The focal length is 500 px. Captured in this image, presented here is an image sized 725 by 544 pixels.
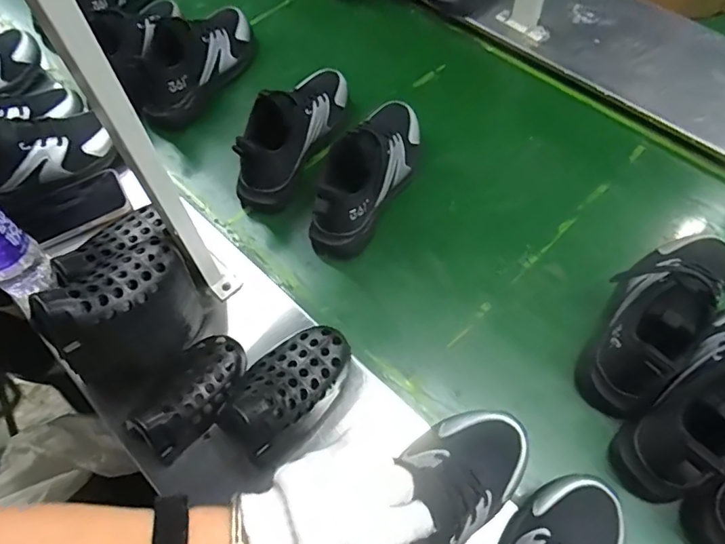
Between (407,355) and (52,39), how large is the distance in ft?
2.700

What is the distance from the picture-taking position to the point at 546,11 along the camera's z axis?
0.845 metres

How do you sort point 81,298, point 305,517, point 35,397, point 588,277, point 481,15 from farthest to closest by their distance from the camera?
point 35,397, point 481,15, point 588,277, point 81,298, point 305,517

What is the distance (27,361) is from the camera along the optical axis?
139.3 centimetres

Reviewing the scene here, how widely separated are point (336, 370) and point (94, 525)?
0.835ft

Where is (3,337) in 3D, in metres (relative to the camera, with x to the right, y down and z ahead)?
(-0.927, 0.169, 1.301)

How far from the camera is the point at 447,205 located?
0.695 meters

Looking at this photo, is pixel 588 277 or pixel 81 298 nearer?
pixel 81 298

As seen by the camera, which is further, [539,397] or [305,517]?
[539,397]

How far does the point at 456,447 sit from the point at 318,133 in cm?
45.7

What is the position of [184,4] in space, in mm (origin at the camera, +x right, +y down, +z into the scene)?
(-331, -497, 937)

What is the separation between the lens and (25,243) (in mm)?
571

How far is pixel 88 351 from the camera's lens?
460 mm

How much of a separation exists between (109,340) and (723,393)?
0.565m

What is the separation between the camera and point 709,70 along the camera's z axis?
2.704 ft

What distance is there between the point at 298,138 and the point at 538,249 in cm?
34.7

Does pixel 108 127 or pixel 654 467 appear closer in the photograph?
pixel 654 467

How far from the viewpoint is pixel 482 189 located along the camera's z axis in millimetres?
712

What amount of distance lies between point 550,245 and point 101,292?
52.8cm

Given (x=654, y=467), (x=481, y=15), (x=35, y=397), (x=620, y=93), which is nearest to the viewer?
(x=654, y=467)

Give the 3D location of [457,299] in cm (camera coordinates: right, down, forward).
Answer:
(11.8, 3.4, 62.9)

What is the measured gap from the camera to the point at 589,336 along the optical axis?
58.7 centimetres

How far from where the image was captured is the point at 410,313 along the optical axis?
627 mm
